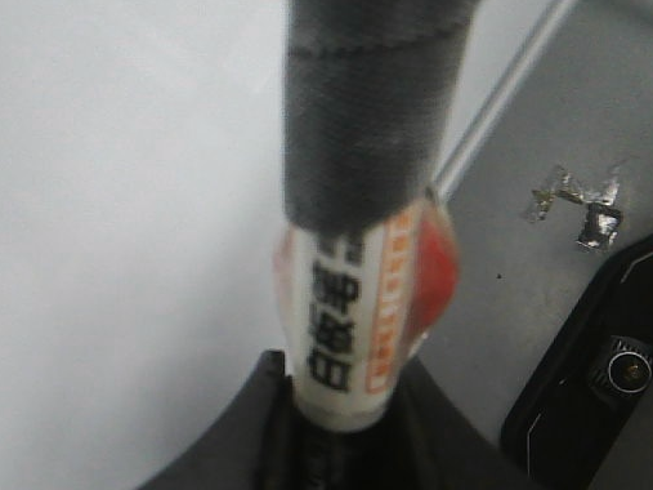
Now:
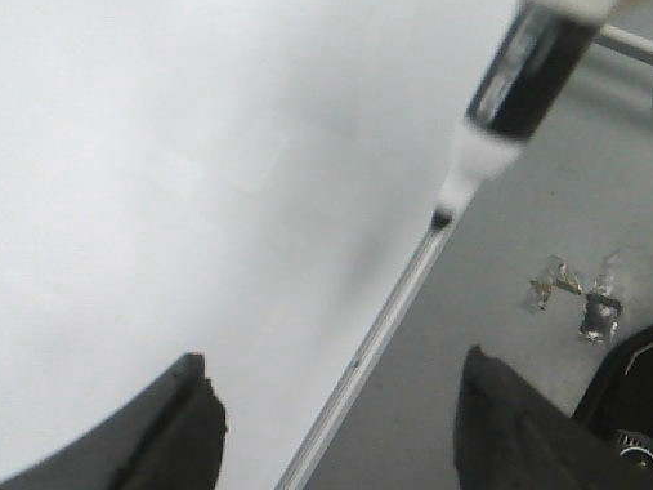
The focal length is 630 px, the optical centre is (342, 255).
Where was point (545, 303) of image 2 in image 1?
[545, 213]
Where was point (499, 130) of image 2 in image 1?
moved
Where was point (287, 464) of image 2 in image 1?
hidden
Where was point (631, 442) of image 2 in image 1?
[625, 347]
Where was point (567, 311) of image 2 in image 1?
[567, 221]
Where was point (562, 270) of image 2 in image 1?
[565, 179]
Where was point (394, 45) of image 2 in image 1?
out of view
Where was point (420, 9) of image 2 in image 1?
out of view
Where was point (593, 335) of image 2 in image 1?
[591, 245]
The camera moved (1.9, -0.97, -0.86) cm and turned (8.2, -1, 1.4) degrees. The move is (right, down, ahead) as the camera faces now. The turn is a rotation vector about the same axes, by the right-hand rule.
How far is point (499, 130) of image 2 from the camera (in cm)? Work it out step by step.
In image 1: it moved, so can't triangulate
Depth ~ 13.5 cm
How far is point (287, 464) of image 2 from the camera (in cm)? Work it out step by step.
In image 1: hidden, so can't triangulate
Depth ~ 32.7 cm
